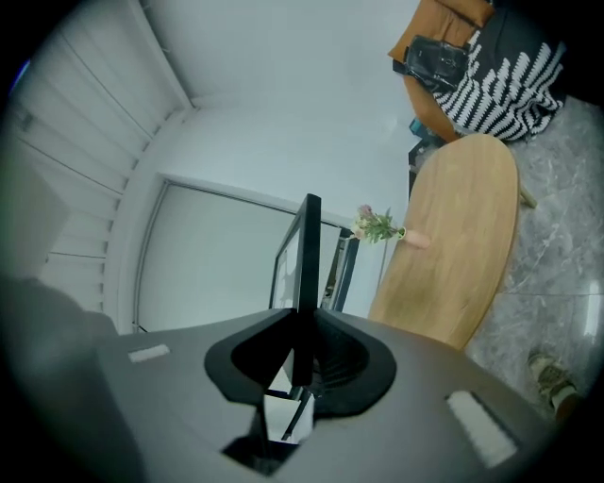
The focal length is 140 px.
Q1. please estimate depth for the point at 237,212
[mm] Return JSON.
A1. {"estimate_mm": 1133}

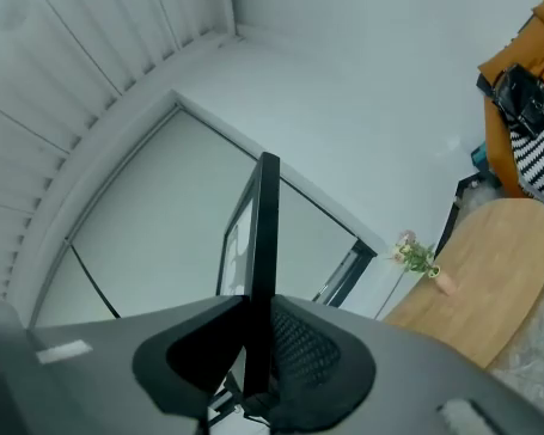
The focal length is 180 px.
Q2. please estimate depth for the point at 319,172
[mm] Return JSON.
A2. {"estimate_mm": 1078}

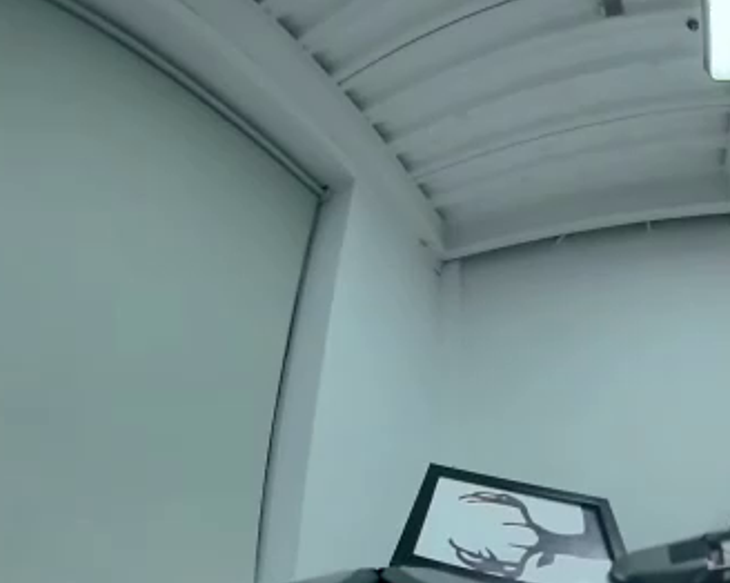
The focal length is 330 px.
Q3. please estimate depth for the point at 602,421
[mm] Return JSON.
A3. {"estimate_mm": 1337}

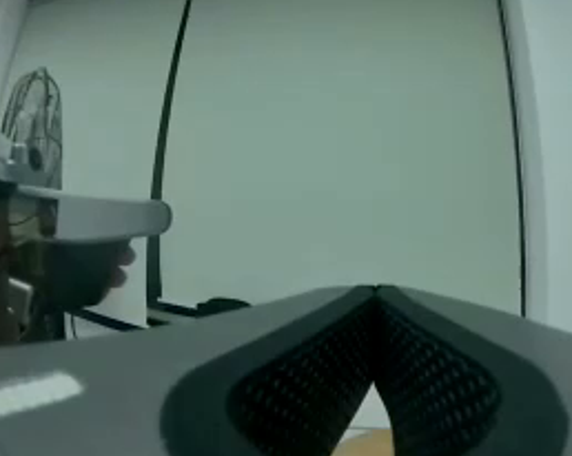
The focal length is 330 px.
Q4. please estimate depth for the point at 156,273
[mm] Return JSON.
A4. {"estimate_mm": 1740}

